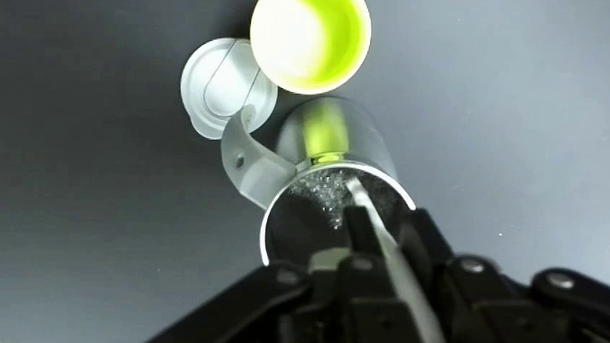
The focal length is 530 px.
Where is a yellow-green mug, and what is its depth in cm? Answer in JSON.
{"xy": [310, 20], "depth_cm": 45.2}
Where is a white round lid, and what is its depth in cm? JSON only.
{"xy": [226, 84], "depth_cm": 47.4}
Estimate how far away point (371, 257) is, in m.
0.131
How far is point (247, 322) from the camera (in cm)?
10.4
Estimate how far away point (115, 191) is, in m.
0.516
